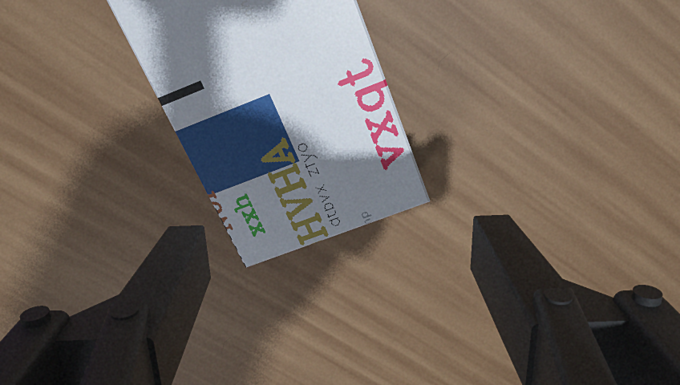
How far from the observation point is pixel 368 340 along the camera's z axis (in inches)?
10.64

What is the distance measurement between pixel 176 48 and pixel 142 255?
0.103 metres

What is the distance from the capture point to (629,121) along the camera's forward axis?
0.761ft

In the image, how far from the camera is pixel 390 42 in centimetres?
22.0

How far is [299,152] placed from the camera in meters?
0.203

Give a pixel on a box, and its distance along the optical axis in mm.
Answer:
(277, 115), 198 mm

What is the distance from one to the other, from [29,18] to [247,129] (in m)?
0.095

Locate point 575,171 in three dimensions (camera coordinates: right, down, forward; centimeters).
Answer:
(9.6, -0.9, 24.0)

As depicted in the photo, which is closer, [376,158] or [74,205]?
[376,158]

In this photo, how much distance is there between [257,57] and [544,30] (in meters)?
0.108

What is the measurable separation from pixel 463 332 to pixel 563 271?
0.052m

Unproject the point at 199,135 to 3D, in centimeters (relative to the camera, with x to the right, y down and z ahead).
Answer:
(-4.8, -1.9, 20.1)

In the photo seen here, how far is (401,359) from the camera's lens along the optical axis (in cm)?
27.5

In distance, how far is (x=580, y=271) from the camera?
257 mm

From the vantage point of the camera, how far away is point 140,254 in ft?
0.831

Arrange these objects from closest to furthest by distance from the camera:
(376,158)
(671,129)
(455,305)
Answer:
(376,158) < (671,129) < (455,305)

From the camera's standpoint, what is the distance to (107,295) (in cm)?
26.1
